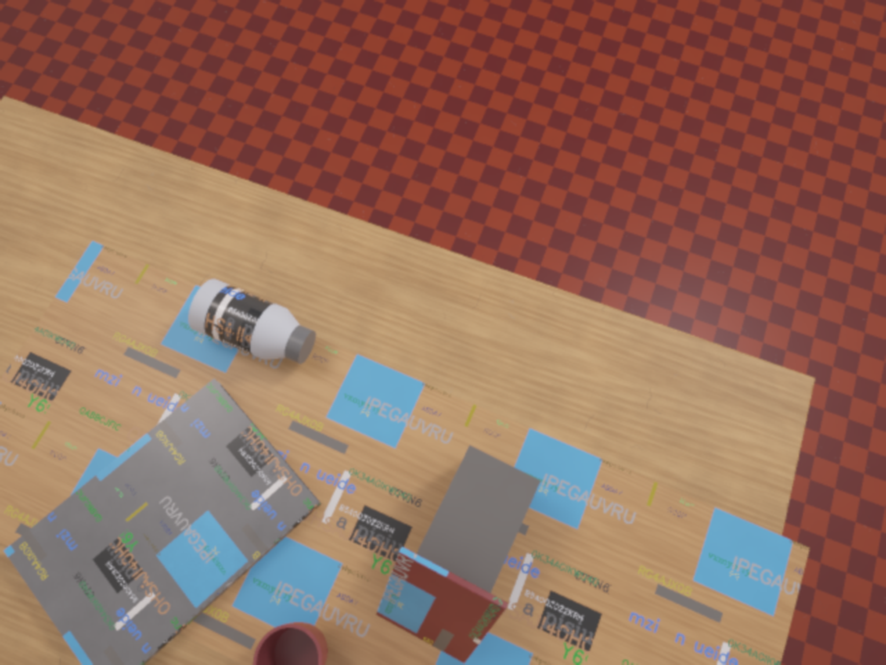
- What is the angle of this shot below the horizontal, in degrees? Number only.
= 72
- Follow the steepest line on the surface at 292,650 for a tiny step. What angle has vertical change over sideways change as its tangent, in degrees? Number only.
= 0
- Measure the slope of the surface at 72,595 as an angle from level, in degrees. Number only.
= 0
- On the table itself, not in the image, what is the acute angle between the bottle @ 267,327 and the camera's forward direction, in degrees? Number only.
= 68
